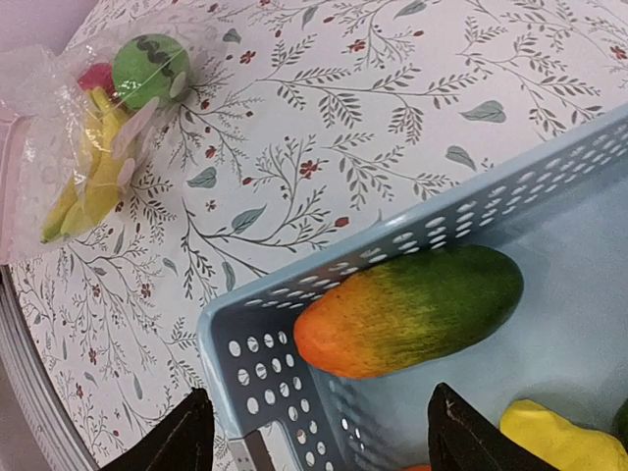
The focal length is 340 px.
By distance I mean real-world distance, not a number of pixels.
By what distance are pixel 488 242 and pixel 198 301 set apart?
21.2 cm

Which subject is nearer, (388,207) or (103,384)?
(388,207)

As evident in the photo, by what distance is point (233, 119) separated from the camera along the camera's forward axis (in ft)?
0.89

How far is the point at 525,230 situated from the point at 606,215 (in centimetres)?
5.9

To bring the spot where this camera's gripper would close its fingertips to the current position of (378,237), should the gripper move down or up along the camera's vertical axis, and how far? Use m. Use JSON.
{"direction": "up", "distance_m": 0.051}

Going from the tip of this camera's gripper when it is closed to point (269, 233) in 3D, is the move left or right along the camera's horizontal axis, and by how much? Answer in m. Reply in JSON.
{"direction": "left", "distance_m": 0.034}

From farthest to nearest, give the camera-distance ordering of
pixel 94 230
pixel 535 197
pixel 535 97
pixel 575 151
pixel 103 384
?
1. pixel 94 230
2. pixel 103 384
3. pixel 535 97
4. pixel 535 197
5. pixel 575 151

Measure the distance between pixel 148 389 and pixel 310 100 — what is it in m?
0.29

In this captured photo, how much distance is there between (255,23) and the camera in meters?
0.29

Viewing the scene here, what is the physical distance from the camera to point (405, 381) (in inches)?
7.17

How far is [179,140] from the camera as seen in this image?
29.3 cm

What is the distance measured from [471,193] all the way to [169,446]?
123 mm

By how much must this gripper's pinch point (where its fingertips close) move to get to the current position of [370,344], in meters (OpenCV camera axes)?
(0.022, -0.004, 0.044)

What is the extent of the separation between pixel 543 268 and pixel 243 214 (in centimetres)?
20.8

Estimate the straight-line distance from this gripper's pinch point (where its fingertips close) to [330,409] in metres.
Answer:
0.12

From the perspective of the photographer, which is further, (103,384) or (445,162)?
(103,384)

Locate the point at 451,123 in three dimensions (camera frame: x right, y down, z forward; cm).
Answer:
(9.2, -7.4, 20.3)

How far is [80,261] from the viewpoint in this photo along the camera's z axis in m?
0.33

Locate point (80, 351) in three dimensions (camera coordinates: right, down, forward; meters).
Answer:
(-0.269, 0.136, 0.302)

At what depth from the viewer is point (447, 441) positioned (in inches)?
2.98

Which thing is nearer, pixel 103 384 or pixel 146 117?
pixel 146 117

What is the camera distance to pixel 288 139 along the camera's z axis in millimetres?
246

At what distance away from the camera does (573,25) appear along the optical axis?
0.18m

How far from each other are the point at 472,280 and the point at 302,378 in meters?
0.12

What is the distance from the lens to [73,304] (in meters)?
0.32

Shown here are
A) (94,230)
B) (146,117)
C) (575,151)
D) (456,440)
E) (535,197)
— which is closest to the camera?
(456,440)

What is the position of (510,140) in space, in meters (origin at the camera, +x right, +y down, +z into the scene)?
(0.127, -0.060, 0.186)
